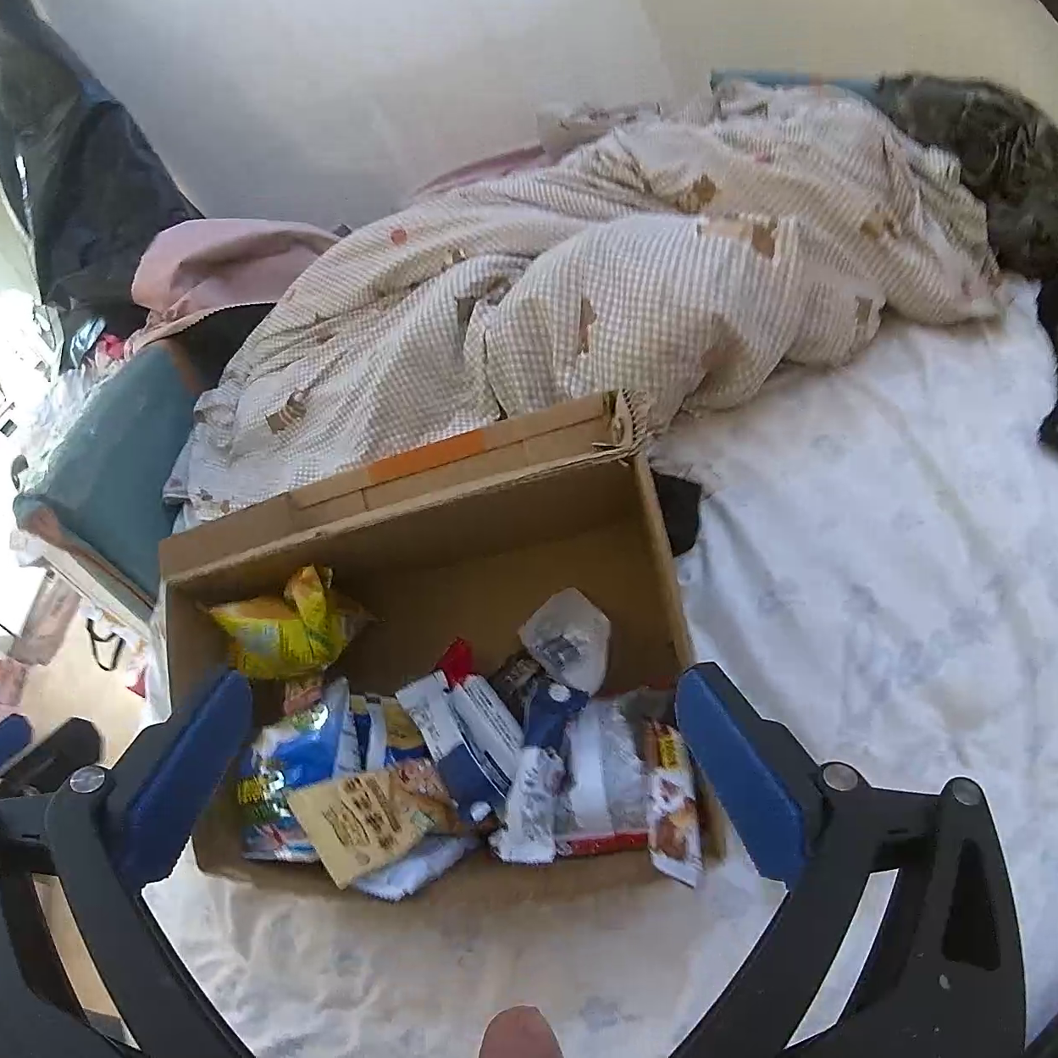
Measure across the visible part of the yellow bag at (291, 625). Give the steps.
Actual size ~ 4.8 cm
Edge pixels: (278, 595), (313, 676)
Size in pixels = sqrt((313 - 278)**2 + (676 - 595)**2) = 88 px
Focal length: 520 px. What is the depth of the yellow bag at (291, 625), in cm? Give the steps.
Distance from the camera = focal length * actual size / size in pixels = 520 * 4.8 / 88 = 28.4 cm
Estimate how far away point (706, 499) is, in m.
0.352
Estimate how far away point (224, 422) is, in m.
0.734
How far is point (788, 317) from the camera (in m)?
0.320
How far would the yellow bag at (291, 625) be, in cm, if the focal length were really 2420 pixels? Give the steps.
Distance from the camera = focal length * actual size / size in pixels = 2420 * 4.8 / 88 = 132.0 cm
